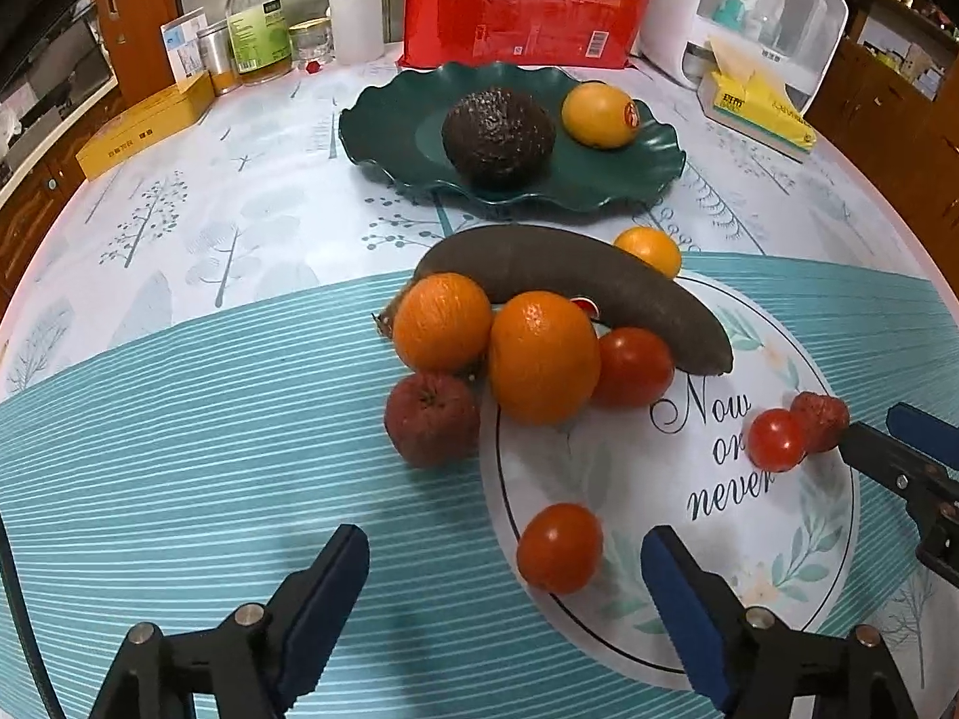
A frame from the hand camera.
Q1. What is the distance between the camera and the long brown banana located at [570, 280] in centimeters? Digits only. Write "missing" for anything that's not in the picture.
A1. 16.2

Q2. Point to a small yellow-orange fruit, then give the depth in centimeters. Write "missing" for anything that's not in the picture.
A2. [648, 249], 17.4 centimetres

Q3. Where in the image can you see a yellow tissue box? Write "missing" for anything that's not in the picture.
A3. [757, 108]

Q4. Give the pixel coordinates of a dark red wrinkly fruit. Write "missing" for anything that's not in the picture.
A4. [430, 419]

